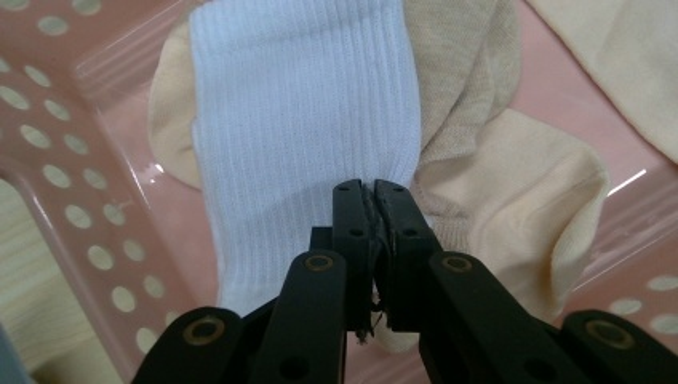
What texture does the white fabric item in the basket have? Ribbed, with fine parallel lines
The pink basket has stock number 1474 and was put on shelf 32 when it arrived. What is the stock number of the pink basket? The pink basket's stock number is 1474.
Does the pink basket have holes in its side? Yes, the side of the pink basket has holes in it.
Which lies at a shorter distance from the camera: the spot at pixel column 379, row 92 or the spot at pixel column 35, row 71? Reply in plain English. The spot at pixel column 379, row 92 is the nearer one.
Depth to the tan sock at column 467, row 72, please. (Unit: metres) Reply in plain English. 0.115 m.
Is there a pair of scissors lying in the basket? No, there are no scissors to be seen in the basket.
